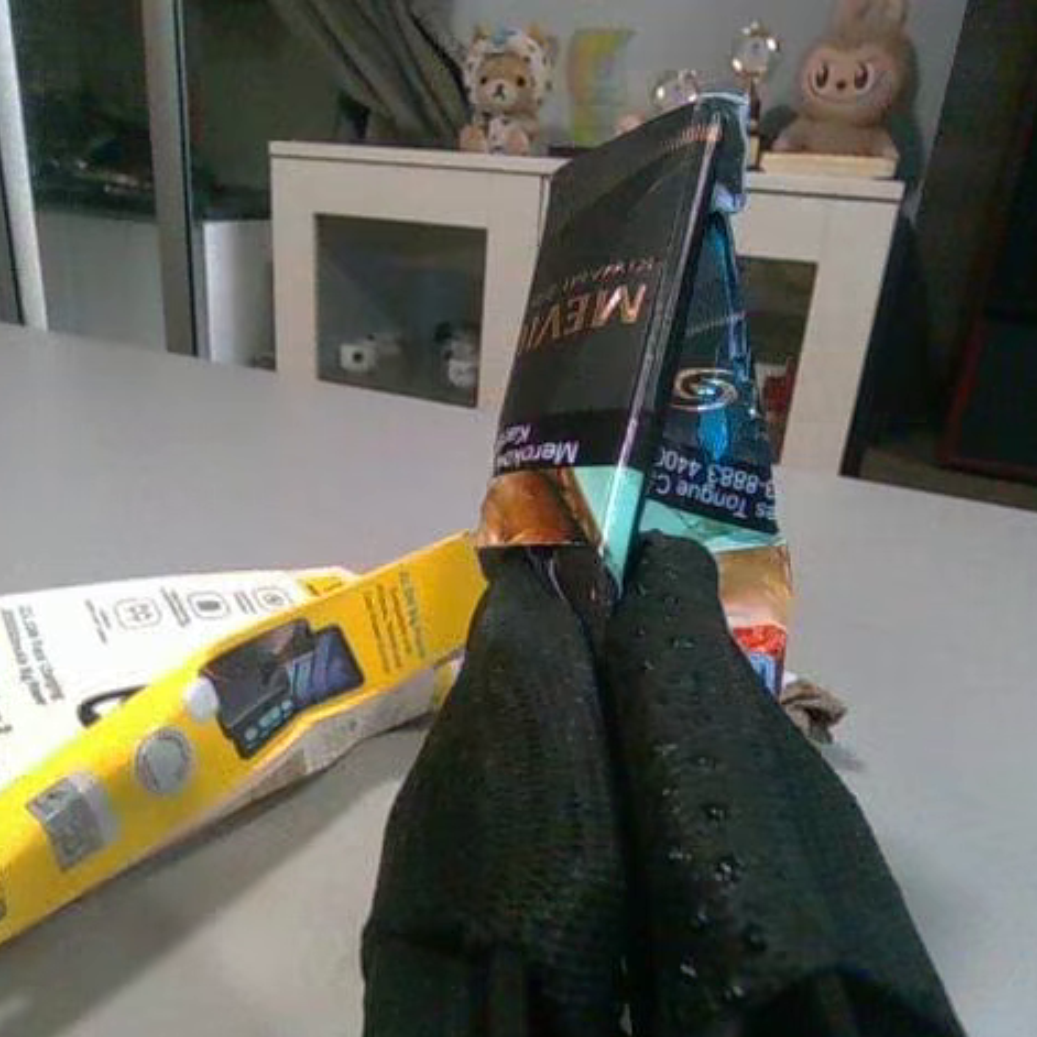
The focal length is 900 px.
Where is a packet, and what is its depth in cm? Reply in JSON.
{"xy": [628, 419], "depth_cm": 10.2}
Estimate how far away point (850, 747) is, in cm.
30.3
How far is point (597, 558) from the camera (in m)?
0.097
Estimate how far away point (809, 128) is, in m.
1.175
